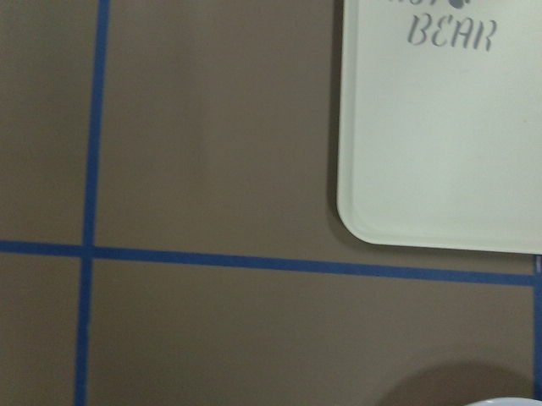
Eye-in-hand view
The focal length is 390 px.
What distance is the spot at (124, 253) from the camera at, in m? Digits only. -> 0.351
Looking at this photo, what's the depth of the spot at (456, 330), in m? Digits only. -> 0.349
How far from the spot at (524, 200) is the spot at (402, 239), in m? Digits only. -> 0.117
